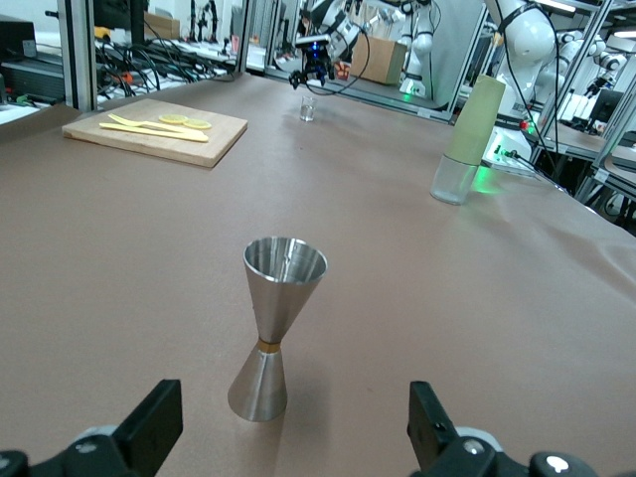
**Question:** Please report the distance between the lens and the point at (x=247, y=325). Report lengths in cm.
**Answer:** 33.0 centimeters

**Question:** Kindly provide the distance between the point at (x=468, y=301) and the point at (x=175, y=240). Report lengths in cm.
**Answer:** 33.9 centimeters

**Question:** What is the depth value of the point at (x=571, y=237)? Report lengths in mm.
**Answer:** 748 millimeters

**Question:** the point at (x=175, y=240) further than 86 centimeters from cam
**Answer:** no

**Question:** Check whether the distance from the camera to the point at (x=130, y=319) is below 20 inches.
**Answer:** yes

